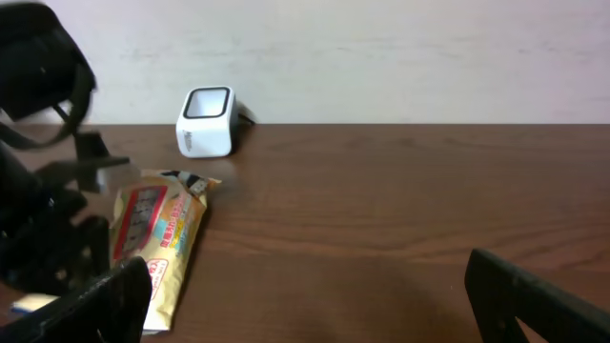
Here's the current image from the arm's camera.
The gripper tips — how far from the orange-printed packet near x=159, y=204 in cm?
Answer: Around 27.8 centimeters to the orange-printed packet near x=159, y=204.
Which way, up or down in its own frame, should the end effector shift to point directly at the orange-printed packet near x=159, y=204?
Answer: Shift down.
